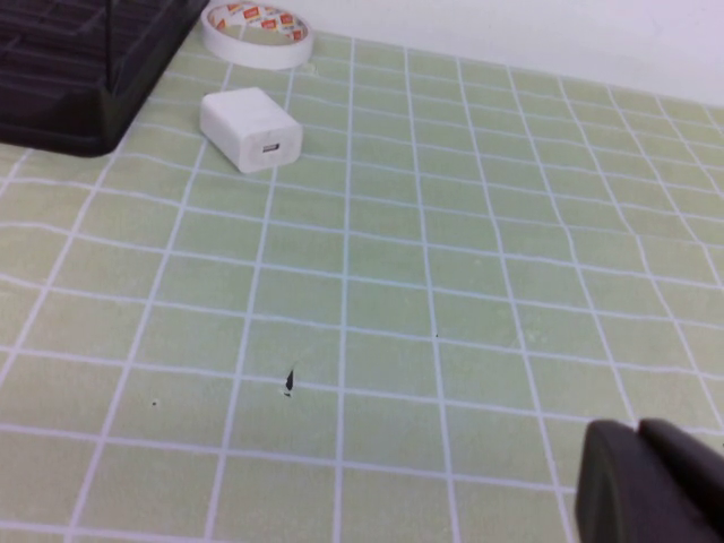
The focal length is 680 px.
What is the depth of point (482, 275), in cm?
41.1
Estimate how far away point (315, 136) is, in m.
0.501
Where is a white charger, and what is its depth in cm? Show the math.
Position in the image: (244, 123)
Edges: (215, 92), (285, 163)
Size in pixels = √((285 - 215)² + (163 - 92)²) = 100 px
Actual size ≈ 6.5 cm
Distance = focal length × actual size / size in pixels = 680 × 6.5 / 100 = 44.2 cm
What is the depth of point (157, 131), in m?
0.462
